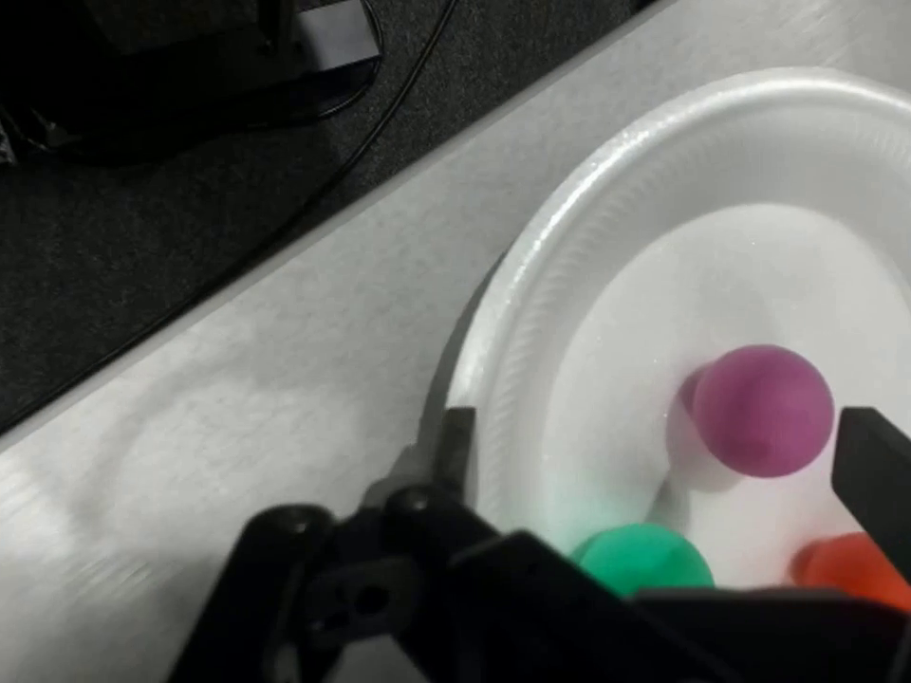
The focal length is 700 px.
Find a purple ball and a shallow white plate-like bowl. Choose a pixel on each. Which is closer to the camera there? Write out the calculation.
Purple ball: pixel (764, 399), depth ≈ 18.7 cm
Shallow white plate-like bowl: pixel (793, 216), depth ≈ 21.9 cm
Compare the depths: 18.7 < 21.9
Closer: purple ball
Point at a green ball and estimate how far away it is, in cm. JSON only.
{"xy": [637, 556], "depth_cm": 19.4}
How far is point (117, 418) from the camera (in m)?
0.173
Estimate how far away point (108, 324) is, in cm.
87.7
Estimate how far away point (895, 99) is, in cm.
19.9
